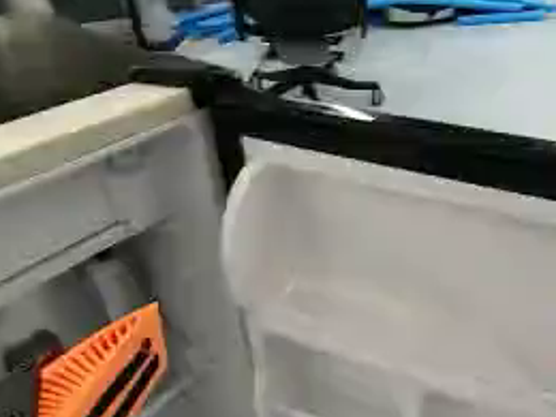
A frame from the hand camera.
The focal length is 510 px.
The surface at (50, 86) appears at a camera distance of 42 centimeters.
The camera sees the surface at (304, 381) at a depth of 47 centimeters.
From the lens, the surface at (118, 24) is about 311 centimeters away.
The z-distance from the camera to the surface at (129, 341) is 17 centimeters.
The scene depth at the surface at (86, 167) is 48 centimeters.
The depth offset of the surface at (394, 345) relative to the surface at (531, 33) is -247 centimeters.
